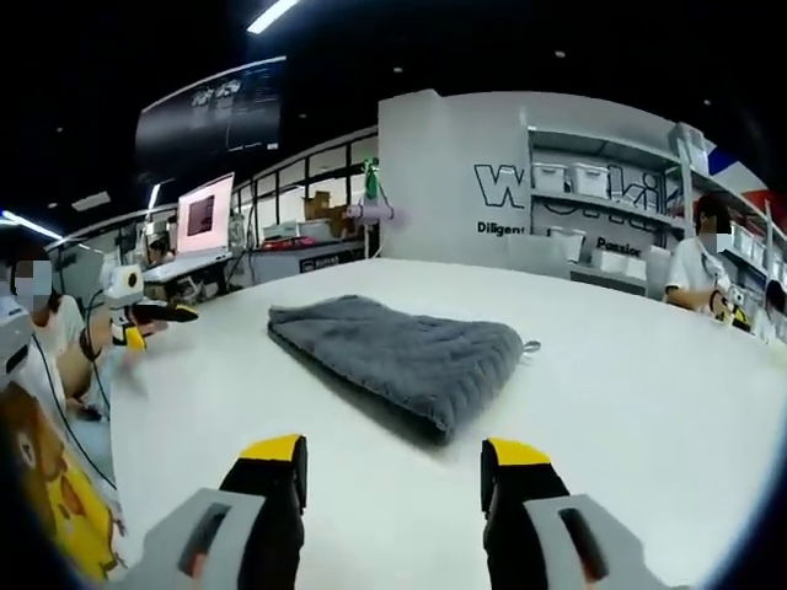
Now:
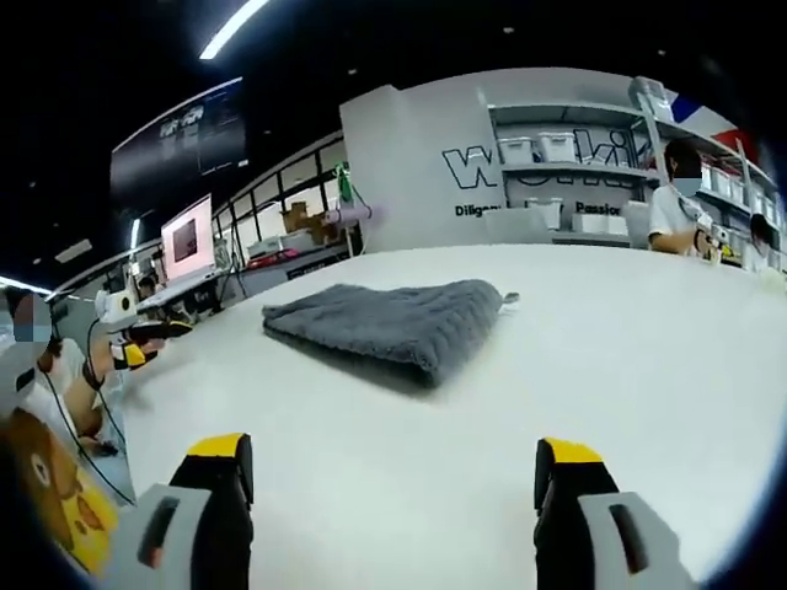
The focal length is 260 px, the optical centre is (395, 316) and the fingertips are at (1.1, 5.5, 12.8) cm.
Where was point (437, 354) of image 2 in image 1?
[454, 413]
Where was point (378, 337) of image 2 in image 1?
[394, 378]
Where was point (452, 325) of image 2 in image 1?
[472, 379]
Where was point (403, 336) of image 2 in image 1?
[422, 384]
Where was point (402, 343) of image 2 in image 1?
[420, 395]
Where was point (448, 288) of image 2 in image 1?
[470, 327]
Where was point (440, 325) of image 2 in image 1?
[461, 378]
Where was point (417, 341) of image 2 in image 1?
[436, 395]
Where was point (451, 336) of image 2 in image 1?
[471, 392]
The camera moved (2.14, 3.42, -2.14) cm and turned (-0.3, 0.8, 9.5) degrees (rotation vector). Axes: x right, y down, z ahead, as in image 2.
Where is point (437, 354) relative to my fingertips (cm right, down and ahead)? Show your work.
Same point in image 1: (454, 413)
Lens distortion: too large to triangulate
Estimated depth ~ 21.2 cm
Right of the camera = (x - centre x) * depth / focal length = (437 - 395) * 21.2 / 260 = 3.4 cm
Down from the camera = (y - centre y) * depth / focal length = (354 - 316) * 21.2 / 260 = 3.1 cm
From the fingertips = (right, down, depth) - fingertips = (3.4, 3.1, 21.2) - (1.1, 5.5, 12.8) = (2.3, -2.4, 8.4) cm
Between the fingers? no
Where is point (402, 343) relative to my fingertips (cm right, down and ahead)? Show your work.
Same point in image 1: (420, 395)
Lens distortion: small
Without the rotation = (420, 395) rotated by (0.3, -0.8, -9.5) degrees = (429, 389)
Disparity in y = 389 - 343 = 46 px
Pixels from centre = 389 - 316 = 73 px
Depth = (focal length * move down - pixels from centre * move ahead) / disparity = (260 * 3.42 - 73 * (-2.14)) / 46 = (889.2 - (-156.22)) / 46 = 1045.42 / 46 = 22.7 cm
Right of the camera = (x - centre x) * depth / focal length = (402 - 395) * 22.7 / 260 = 0.6 cm
Down from the camera = (y - centre y) * depth / focal length = (343 - 316) * 22.7 / 260 = 2.4 cm
From the fingertips = (right, down, depth) - fingertips = (0.6, 2.4, 22.7) - (1.1, 5.5, 12.8) = (-0.5, -3.1, 9.9) cm
Between the fingers? no
